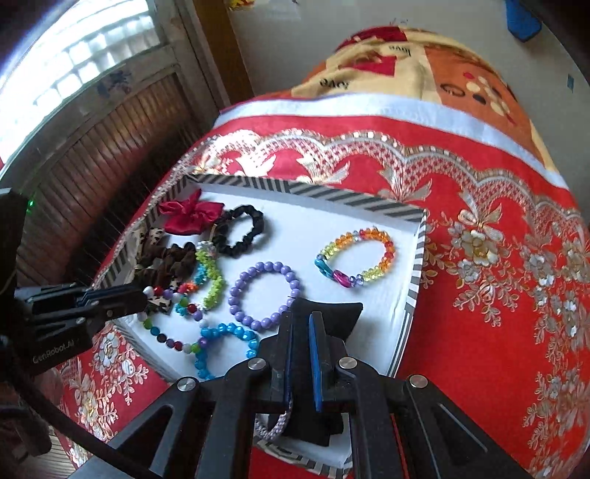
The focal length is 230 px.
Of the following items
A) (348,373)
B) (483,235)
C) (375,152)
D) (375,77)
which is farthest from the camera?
(375,77)

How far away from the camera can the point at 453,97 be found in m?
0.235

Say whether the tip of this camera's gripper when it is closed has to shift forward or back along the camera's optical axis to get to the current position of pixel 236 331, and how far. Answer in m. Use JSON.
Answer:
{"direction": "forward", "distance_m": 0.056}

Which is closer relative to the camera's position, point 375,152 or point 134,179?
point 375,152

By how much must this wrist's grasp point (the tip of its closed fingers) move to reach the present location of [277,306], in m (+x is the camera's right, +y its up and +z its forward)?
(-0.018, -0.003, 0.070)

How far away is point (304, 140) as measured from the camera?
0.973ft

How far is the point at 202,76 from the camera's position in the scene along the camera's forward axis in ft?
1.500

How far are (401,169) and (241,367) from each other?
0.899 feet

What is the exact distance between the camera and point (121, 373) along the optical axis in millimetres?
184

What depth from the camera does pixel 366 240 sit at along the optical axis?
217 mm

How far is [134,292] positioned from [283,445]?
0.163m

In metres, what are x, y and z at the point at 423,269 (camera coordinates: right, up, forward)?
(0.120, -0.008, 0.192)

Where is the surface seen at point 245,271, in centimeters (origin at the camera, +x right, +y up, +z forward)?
(-5.0, -0.9, 21.7)

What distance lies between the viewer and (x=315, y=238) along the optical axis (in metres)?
0.230

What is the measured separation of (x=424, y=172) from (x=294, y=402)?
0.281 metres

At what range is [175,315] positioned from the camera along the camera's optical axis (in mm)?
212

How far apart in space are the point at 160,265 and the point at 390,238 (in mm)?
252

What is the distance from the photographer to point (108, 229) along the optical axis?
388 millimetres

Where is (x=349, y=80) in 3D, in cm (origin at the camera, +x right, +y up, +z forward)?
(9.1, 31.7, 29.7)

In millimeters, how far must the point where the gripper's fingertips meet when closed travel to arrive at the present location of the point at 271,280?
90

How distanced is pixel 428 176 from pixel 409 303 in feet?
0.587

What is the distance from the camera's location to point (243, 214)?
261 millimetres

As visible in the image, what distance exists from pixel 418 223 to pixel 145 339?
31.3cm

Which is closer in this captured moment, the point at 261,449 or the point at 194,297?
the point at 261,449

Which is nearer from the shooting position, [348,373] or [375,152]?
[348,373]

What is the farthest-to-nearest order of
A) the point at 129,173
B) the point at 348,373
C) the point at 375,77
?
the point at 129,173 → the point at 375,77 → the point at 348,373

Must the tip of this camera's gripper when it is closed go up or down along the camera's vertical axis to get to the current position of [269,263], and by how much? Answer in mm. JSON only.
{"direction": "up", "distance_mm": 35}
